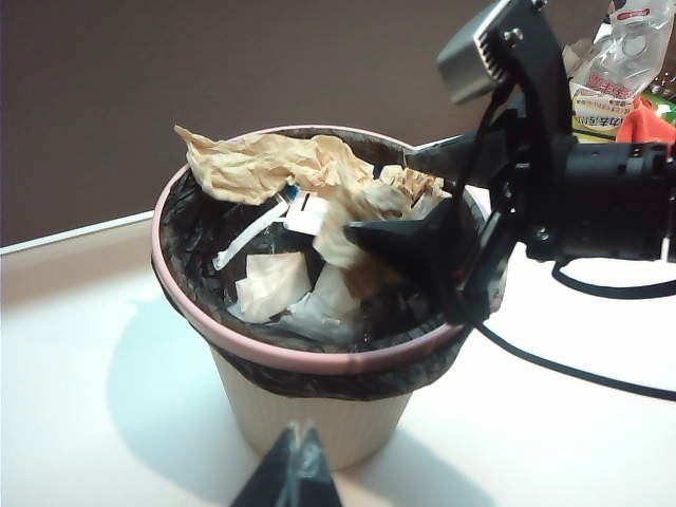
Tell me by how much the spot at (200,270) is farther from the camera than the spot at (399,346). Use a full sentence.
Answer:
Along the depth axis, the spot at (200,270) lies beyond the spot at (399,346) by 5.2 cm.
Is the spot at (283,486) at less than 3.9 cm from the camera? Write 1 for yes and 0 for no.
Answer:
0
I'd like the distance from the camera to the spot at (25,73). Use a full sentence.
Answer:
The depth of the spot at (25,73) is 49.6 cm.
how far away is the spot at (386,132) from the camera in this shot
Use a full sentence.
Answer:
From the viewpoint of this photo, the spot at (386,132) is 79.4 cm away.
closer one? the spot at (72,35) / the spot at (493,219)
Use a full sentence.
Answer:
Comparing the spot at (72,35) with the spot at (493,219), the nearer to the camera is the spot at (493,219).
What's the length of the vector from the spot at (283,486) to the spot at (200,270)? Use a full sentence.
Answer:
The distance of the spot at (283,486) from the spot at (200,270) is about 27.0 cm.
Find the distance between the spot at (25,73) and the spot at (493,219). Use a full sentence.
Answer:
As the crow flies, the spot at (25,73) to the spot at (493,219) is 50.8 cm.
